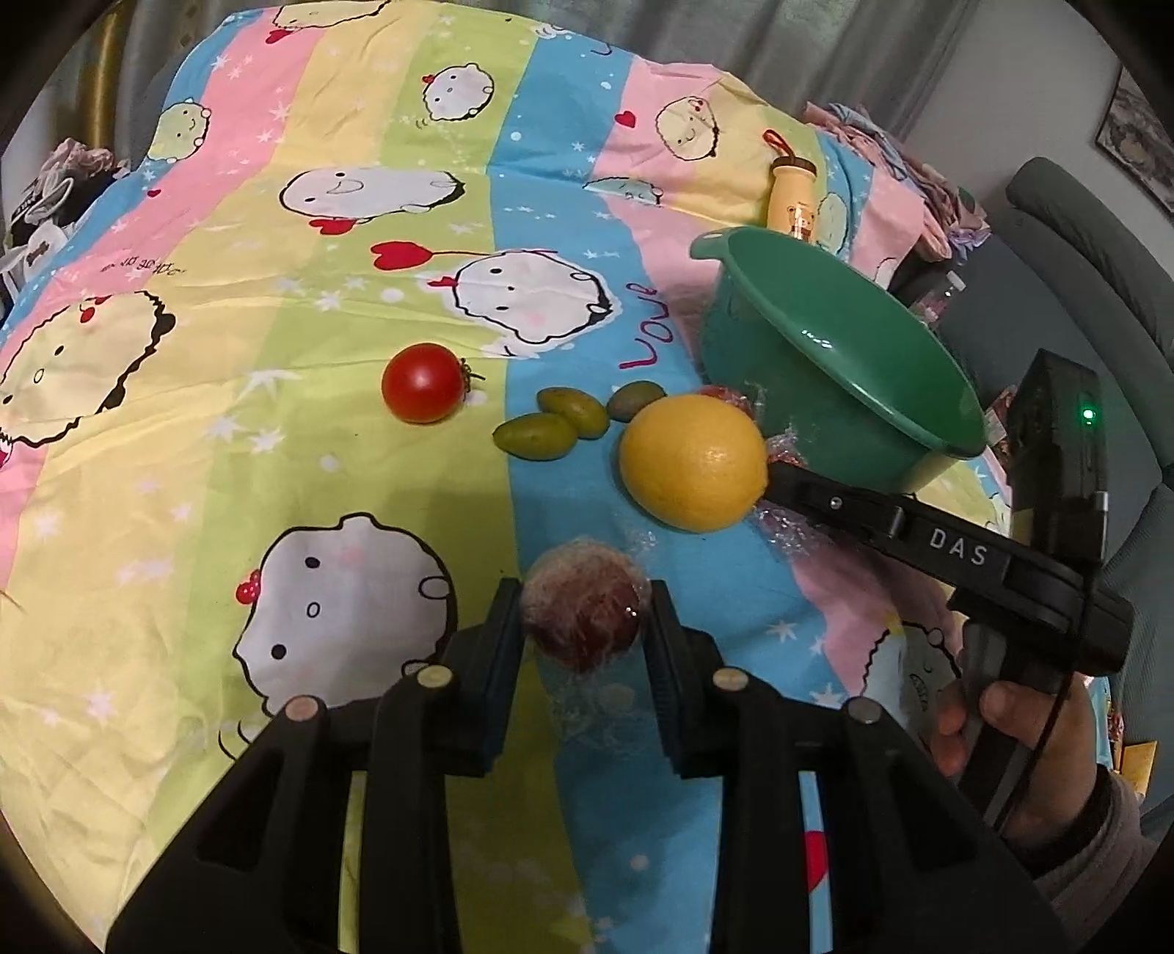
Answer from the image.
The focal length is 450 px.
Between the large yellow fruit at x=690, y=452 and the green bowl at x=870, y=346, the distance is 26.2 cm.
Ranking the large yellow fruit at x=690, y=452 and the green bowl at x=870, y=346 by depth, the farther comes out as the green bowl.
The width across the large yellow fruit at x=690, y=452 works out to 5.7 cm.
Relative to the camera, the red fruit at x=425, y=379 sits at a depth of 16.2 cm.
